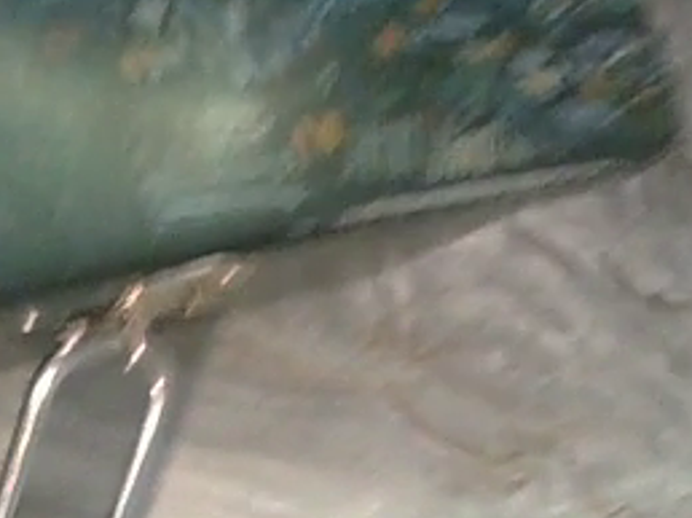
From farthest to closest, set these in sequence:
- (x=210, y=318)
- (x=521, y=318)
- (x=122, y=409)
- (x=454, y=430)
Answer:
1. (x=521, y=318)
2. (x=454, y=430)
3. (x=210, y=318)
4. (x=122, y=409)

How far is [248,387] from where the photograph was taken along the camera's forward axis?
238 millimetres

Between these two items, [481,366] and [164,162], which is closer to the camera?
[164,162]

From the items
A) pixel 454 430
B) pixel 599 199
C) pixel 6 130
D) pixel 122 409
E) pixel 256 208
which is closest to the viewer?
pixel 6 130

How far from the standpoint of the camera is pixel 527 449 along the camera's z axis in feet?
0.951

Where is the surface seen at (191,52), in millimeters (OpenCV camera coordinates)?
(-21, -28, 145)

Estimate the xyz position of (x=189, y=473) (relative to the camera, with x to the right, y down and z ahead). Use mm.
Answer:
(-34, 46, 222)

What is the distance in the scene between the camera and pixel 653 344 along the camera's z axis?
33.9 centimetres

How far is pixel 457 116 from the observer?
0.176 meters

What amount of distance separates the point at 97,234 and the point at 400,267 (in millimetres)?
159

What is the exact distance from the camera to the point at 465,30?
0.602 feet

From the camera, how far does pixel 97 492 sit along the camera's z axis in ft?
0.682

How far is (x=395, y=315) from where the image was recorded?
274mm

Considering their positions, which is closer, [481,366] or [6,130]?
[6,130]

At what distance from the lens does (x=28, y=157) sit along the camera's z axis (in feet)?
0.409

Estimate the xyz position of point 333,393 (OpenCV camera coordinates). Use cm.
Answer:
(-0.3, 3.3, 25.4)

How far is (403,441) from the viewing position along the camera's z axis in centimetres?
26.3

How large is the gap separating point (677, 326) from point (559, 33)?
176 mm

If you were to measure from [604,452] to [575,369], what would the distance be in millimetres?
26

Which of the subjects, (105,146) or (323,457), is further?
(323,457)

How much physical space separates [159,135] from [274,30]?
0.028 meters

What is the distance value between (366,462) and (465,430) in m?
0.035

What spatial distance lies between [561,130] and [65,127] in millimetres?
95
